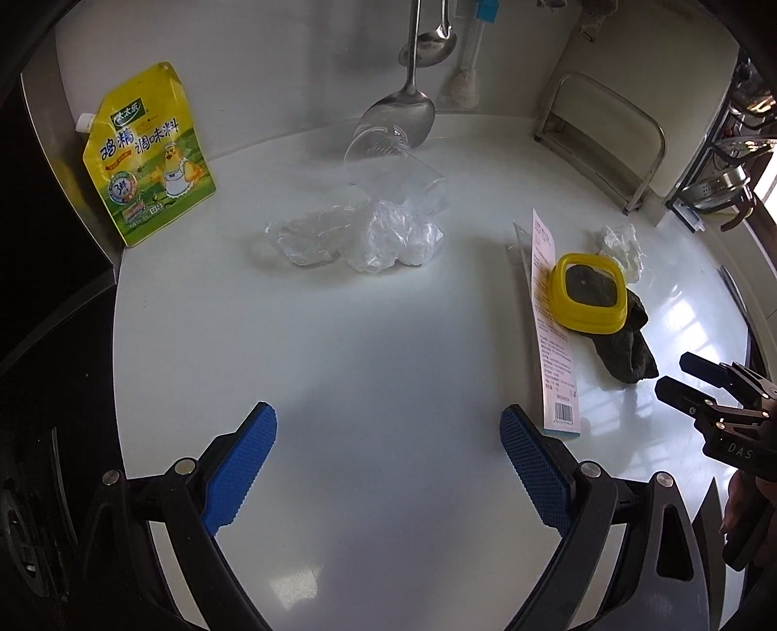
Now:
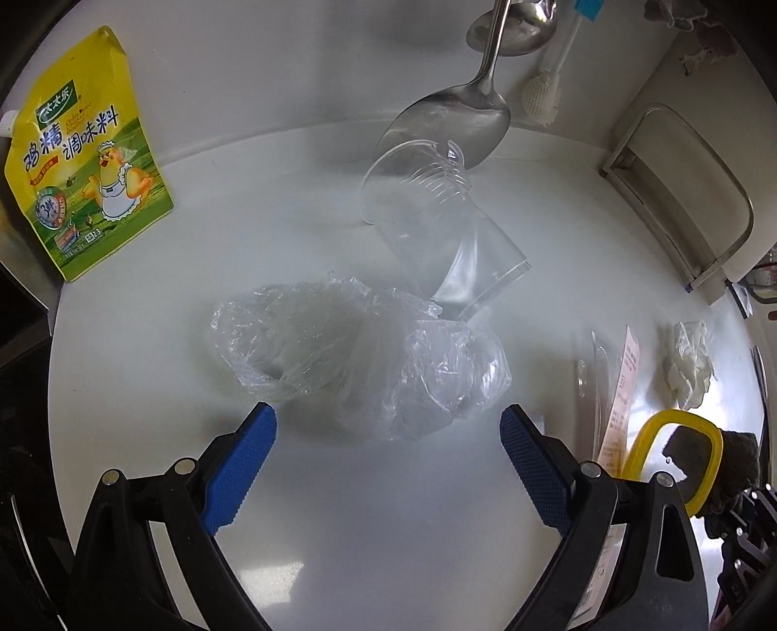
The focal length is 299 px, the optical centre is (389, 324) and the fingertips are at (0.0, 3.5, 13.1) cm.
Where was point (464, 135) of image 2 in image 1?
[406, 122]
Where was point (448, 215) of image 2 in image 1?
[401, 168]
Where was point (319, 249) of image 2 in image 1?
[324, 198]
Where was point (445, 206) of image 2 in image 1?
[398, 163]
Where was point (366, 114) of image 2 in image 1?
[343, 119]
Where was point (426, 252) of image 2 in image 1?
[389, 189]
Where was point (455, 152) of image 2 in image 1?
[398, 131]
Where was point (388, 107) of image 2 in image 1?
[356, 113]
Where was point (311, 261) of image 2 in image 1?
[319, 205]
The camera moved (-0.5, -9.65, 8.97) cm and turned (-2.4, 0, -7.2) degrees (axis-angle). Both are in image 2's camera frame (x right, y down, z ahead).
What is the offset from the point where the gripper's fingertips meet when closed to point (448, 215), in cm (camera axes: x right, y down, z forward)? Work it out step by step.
Same point in image 1: (401, 168)
Lens distortion: too large to triangulate
Estimated depth ≈ 15.4 cm
Right of the camera ≈ 3.3 cm
Down from the camera ≈ -6.0 cm
From the fingertips = (right, down, depth) − fingertips = (3.3, -6.0, 15.4) − (0.0, 3.5, 13.1) = (3.3, -9.5, 2.3) cm
Would the fingertips close on that exact spot? no
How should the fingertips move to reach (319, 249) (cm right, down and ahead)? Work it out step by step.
Same point in image 1: (324, 198)
Lens distortion: too large to triangulate
Estimated depth ≈ 18.1 cm
Right of the camera ≈ -4.4 cm
Down from the camera ≈ -4.8 cm
From the fingertips = (right, down, depth) − fingertips = (-4.4, -4.8, 18.1) − (0.0, 3.5, 13.1) = (-4.4, -8.3, 5.0) cm
Would the fingertips close on that exact spot? no
